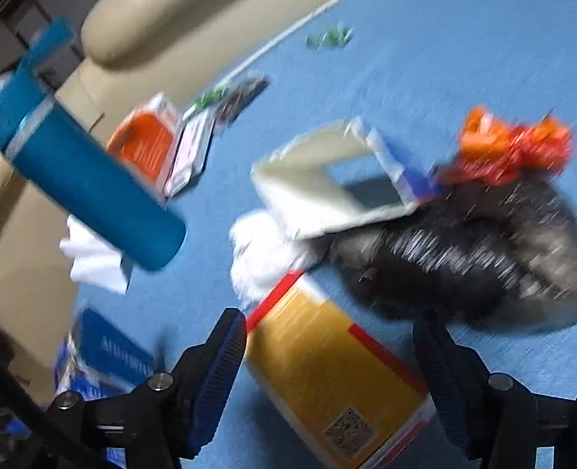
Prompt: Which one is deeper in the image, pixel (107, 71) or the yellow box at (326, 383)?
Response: pixel (107, 71)

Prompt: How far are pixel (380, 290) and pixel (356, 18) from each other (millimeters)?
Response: 438 millimeters

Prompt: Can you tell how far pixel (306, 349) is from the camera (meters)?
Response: 0.136 meters

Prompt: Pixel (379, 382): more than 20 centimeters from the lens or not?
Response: no

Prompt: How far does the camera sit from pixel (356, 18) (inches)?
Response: 16.5 inches

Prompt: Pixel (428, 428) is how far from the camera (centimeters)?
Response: 13.3 centimeters

